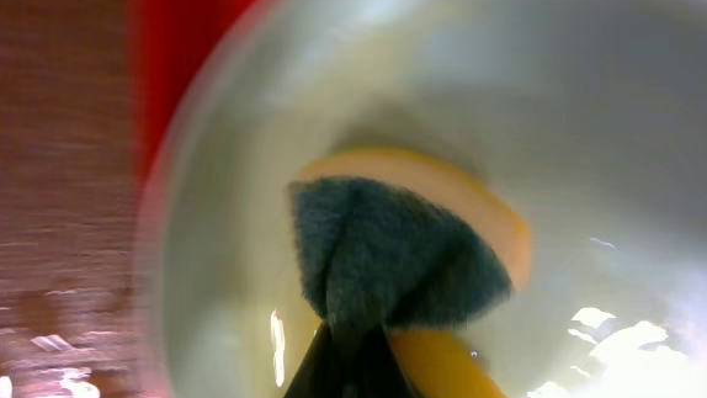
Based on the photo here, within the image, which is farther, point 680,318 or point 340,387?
point 680,318

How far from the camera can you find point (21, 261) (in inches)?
4.47

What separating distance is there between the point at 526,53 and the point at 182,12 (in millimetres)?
92

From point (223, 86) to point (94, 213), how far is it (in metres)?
0.051

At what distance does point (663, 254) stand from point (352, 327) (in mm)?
92

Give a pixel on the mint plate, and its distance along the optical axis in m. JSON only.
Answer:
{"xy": [600, 122], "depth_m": 0.110}

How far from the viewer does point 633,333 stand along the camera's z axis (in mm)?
117

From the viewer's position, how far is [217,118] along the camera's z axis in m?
0.111

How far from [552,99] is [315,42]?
2.64 inches

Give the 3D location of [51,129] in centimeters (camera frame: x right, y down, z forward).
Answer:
(-8.2, -1.9, 10.8)

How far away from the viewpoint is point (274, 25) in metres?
0.106

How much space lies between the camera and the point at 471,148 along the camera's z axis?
11.4 cm

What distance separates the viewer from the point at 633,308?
4.56 inches

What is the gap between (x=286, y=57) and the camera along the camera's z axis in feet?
0.357

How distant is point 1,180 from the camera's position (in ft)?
0.361

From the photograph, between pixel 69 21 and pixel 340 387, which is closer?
pixel 340 387

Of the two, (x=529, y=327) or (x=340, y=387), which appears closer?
(x=340, y=387)

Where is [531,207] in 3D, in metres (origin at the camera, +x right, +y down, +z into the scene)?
(0.051, 0.002, 0.115)
